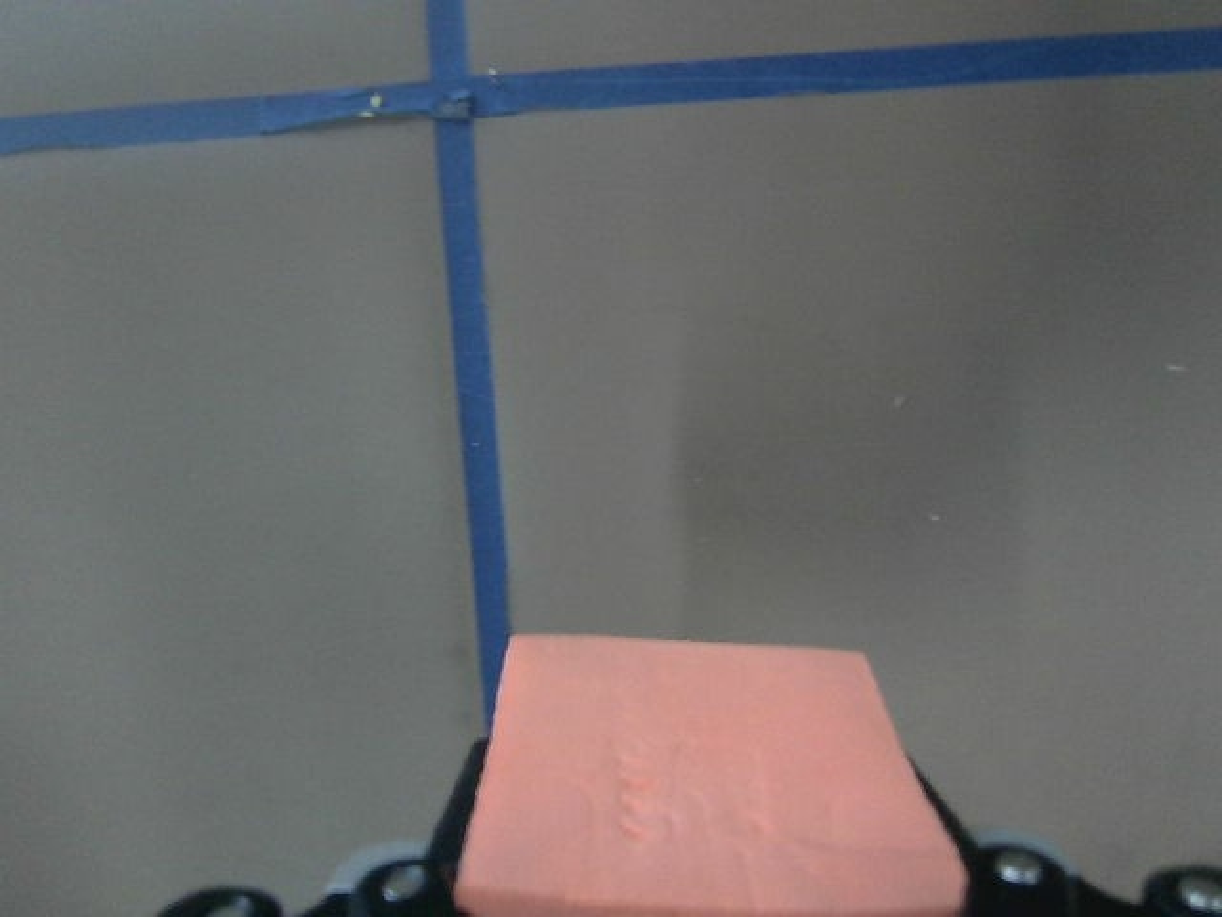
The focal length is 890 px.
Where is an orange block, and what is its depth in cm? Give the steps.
Location: (673, 778)
Opposite edges: (484, 776), (913, 776)
Span in the image = 913 - 484 = 429 px
Physical span: about 5.8 cm
Depth = focal length * physical span / span in the image = 890 * 5.8 / 429 = 12.0 cm
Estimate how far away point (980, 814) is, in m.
0.25
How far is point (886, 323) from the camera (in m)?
0.23
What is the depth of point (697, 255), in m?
0.23
